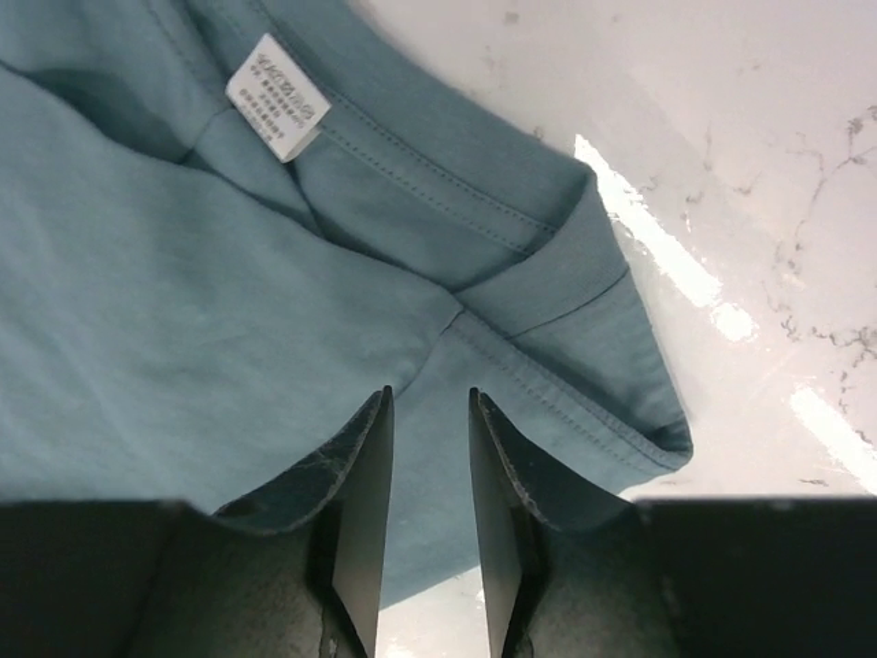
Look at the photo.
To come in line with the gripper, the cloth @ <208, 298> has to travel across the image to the right.
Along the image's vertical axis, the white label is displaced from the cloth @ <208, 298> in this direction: up.
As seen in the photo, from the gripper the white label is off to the left.
